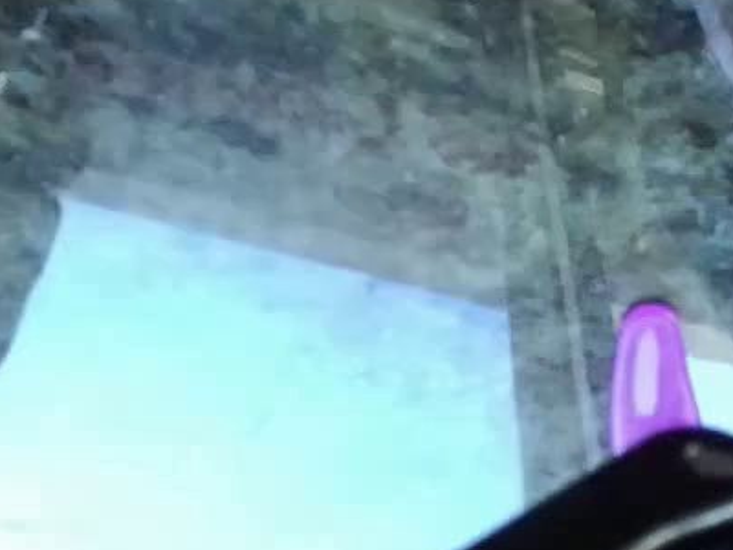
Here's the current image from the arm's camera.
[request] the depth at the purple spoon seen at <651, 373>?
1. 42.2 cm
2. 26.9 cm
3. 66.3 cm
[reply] 2.
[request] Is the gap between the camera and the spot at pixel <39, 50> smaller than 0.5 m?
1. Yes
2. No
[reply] 1.
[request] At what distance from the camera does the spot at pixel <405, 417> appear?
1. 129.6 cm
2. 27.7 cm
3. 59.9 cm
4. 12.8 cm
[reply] 2.
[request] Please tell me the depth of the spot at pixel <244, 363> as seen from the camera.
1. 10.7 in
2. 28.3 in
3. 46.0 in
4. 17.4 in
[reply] 1.
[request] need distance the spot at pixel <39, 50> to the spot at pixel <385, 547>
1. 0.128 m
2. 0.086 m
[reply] 1.
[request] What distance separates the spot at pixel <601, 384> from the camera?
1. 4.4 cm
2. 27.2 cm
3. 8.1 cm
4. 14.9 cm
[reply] 2.
